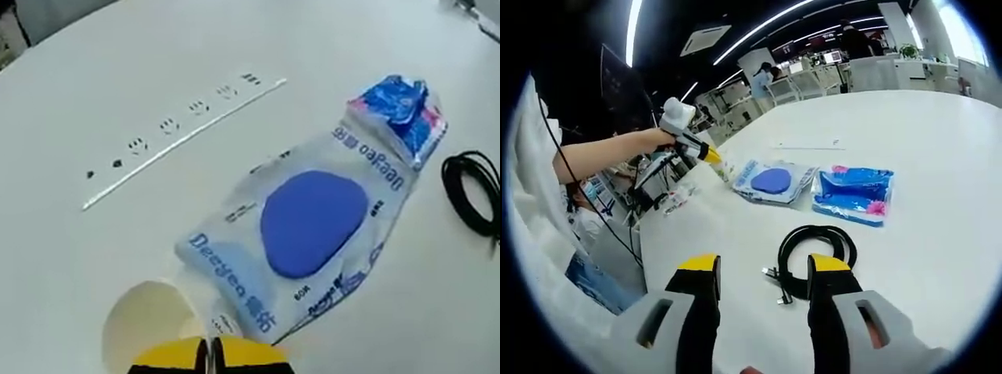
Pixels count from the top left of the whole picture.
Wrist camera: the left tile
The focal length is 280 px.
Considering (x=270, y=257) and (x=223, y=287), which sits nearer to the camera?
(x=223, y=287)

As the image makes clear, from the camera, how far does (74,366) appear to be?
163 millimetres

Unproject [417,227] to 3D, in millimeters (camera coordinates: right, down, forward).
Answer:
(167, 34, 238)

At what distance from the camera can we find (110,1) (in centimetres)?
97.6

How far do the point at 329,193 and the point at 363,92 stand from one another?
0.607ft

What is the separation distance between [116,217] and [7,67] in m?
0.650

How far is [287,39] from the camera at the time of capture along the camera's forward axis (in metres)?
0.410

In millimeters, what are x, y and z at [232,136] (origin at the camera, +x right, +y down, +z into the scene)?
(-17, -54, 292)

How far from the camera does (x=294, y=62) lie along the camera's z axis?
36.9cm

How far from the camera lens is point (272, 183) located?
242 mm

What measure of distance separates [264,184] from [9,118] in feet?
1.477

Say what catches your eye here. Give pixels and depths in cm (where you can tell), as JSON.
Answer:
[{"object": "blue packet", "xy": [398, 112], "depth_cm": 28.2}, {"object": "blue disc", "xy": [308, 224], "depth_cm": 22.4}, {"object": "coiled black cable", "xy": [474, 191]}, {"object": "white table", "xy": [17, 217], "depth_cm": 23.8}]

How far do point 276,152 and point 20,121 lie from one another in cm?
40.4

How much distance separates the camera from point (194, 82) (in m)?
0.344

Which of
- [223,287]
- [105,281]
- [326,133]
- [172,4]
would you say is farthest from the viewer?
[172,4]

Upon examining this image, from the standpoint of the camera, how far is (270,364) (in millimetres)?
83

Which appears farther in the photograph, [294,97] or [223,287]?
[294,97]

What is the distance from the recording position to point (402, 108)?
0.944 ft
